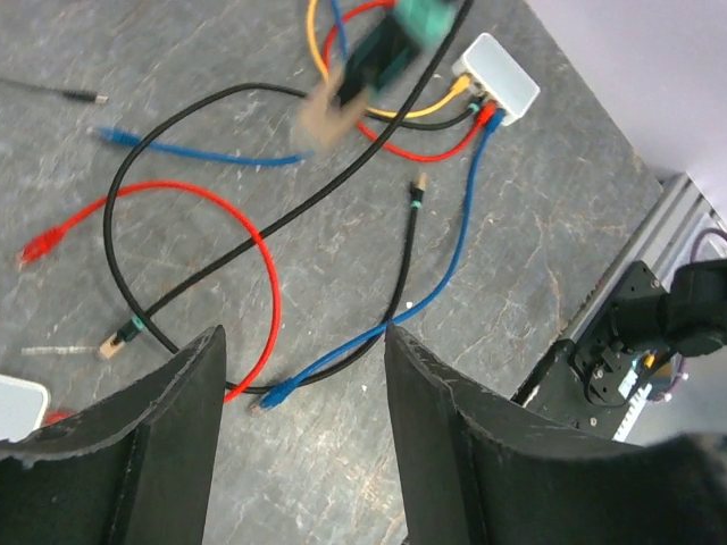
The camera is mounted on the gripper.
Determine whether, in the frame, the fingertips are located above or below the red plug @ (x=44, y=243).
Below.
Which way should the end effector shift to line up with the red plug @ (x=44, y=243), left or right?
Left.
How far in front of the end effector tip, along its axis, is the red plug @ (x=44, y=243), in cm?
18.5cm.
